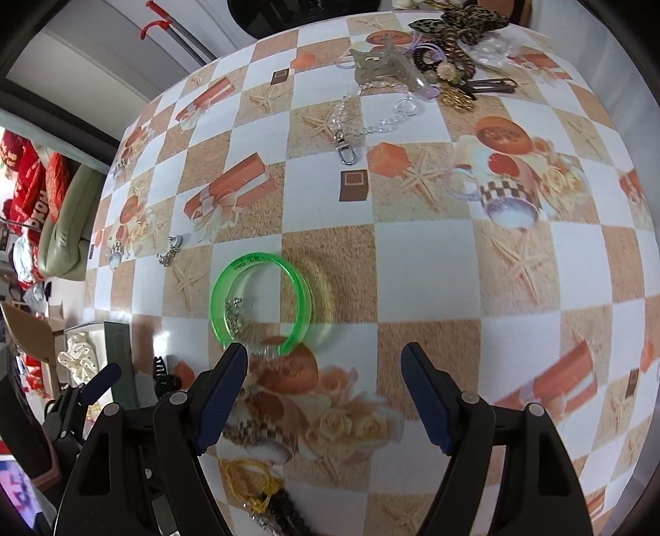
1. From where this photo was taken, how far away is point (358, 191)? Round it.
17cm
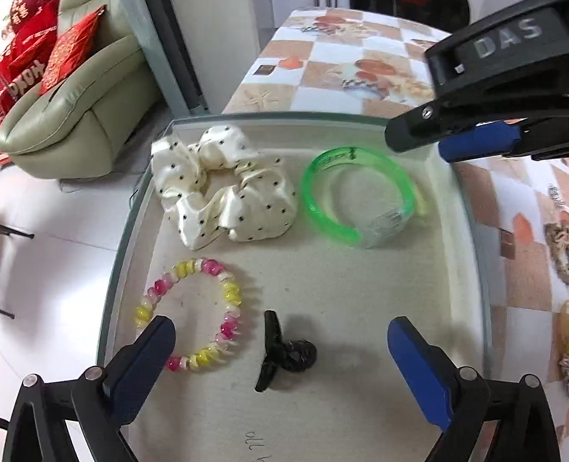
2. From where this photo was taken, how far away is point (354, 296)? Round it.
15cm
